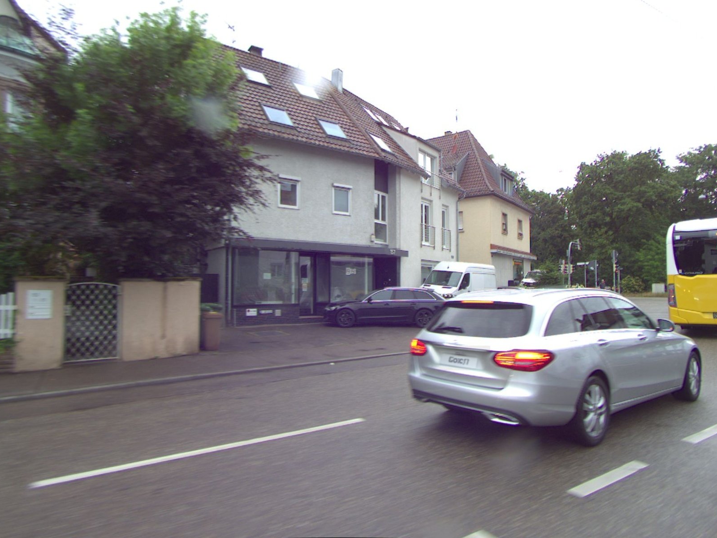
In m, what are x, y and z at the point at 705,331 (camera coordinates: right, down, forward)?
(10.26, 1.79, 13.41)

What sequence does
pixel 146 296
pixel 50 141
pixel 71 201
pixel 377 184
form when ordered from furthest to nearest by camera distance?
pixel 377 184
pixel 146 296
pixel 50 141
pixel 71 201

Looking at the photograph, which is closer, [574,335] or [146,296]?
[574,335]

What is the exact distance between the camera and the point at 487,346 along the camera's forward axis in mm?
3912

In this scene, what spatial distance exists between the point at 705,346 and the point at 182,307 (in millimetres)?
12182

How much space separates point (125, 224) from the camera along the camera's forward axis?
26.9ft

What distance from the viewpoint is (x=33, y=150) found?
8146 millimetres

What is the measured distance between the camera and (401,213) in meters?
21.7

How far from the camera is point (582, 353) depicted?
168 inches

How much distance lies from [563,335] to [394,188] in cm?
1754

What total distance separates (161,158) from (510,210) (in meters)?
31.8

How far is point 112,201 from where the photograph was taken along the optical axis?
331 inches

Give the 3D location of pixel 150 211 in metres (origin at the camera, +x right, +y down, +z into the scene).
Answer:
(-4.32, -1.14, 9.04)

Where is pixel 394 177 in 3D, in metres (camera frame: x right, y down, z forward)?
(1.70, -4.22, 21.37)

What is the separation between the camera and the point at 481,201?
3207 cm

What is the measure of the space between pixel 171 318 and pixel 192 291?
75cm

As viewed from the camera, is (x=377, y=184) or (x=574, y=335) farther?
(x=377, y=184)

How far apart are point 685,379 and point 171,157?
31.2 ft

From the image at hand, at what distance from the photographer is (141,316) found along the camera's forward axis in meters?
9.63

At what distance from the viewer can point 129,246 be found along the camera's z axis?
913 cm

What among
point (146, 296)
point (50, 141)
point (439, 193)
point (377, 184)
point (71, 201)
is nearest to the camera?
point (71, 201)

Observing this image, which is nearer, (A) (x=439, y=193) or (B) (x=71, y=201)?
(B) (x=71, y=201)

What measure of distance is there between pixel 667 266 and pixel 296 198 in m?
12.7
